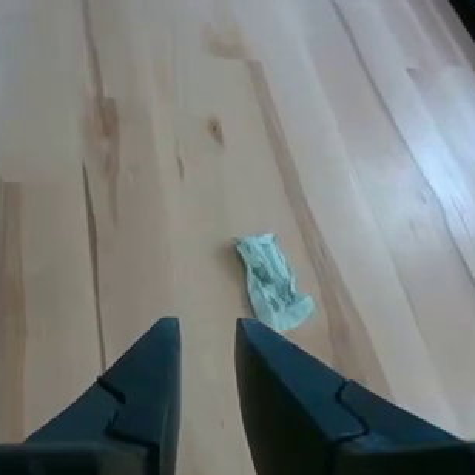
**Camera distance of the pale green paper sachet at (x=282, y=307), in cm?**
Depth: 25.4 centimetres.

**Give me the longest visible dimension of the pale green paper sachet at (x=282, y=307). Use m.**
0.054 metres end to end.

